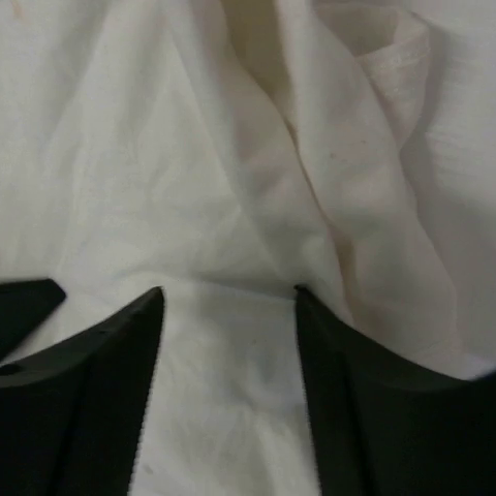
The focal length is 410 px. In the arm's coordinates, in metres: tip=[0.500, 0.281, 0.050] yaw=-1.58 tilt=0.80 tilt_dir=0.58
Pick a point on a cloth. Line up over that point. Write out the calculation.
Cloth: at (199, 149)
Where the gripper would land: (254, 282)
Gap right in the image ≈ -0.025 m
Gap up in the image ≈ 0.053 m
Image right, in the arm's axes = (cos(yaw), sin(yaw)) = (cos(-1.58), sin(-1.58)) = (-0.009, -1.000)
Image up, in the arm's axes = (-sin(yaw), cos(yaw)) = (1.000, -0.009)
Move = gap right * image right + gap up * image up = -0.025 * (-0.009, -1.000) + 0.053 * (1.000, -0.009) = (0.053, 0.025) m
Goal = tip + move = (0.500, 0.281) + (0.053, 0.025) = (0.553, 0.306) m
Distance to move = sqrt(0.053^2 + 0.025^2) = 0.059 m
Lined up to begin with (within 0.02 m)? 0.059 >= 0.02, so no
